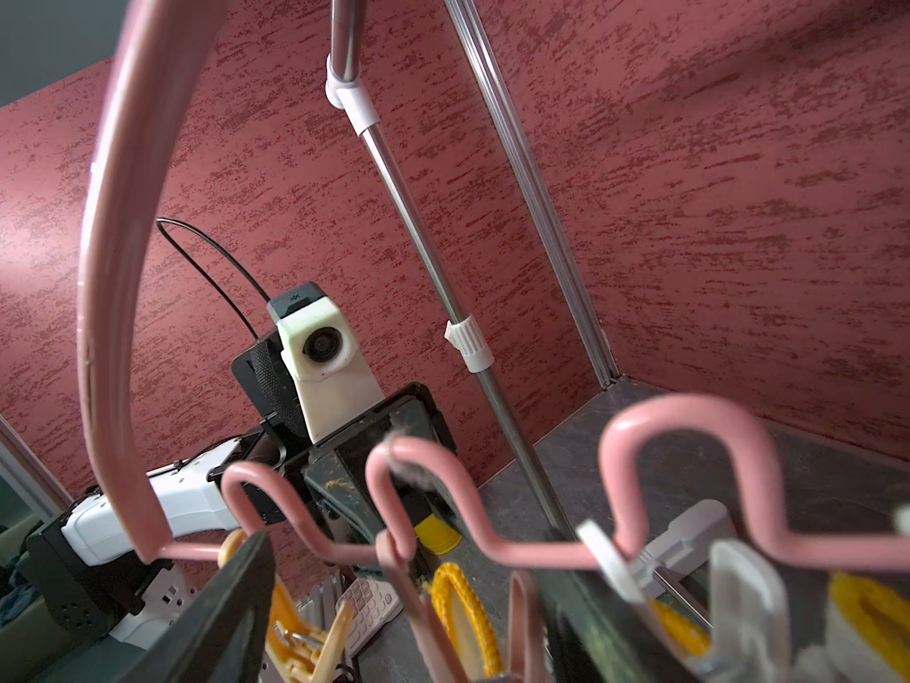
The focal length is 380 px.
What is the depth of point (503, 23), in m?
0.664
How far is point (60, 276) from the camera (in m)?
0.615
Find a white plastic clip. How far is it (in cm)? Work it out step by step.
Location: (464, 335)
Edge pixels: (457, 324), (481, 371)
Size in the image = √((481 − 457)² + (371 − 324)²) = 53 px
True size ≈ 5.0 cm
Distance = focal length × true size / size in the image = 380 × 5.0 / 53 = 35.8 cm
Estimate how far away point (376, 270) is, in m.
0.748
